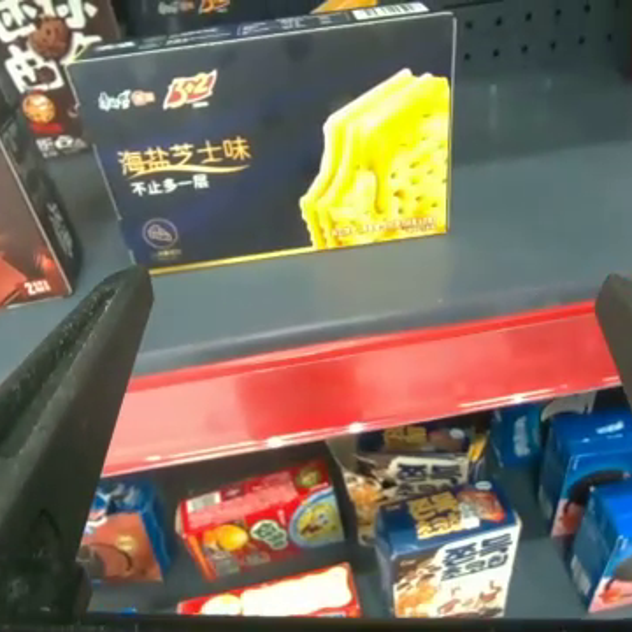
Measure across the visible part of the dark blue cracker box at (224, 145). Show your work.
Actual size ≈ 16.1 cm
Edges: (100, 162), (451, 115)
Size in pixels = √((451 − 100)² + (162 − 115)²) = 354 px
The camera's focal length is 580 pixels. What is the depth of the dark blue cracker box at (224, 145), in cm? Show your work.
Depth = focal length × actual size ÷ size in pixels = 580 × 16.1 ÷ 354 = 26.4 cm
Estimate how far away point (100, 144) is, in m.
0.253
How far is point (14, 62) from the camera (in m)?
0.380
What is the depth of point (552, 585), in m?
0.566
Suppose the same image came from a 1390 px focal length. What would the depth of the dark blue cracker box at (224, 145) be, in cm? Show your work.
Depth = focal length × actual size ÷ size in pixels = 1390 × 16.1 ÷ 354 = 63.2 cm
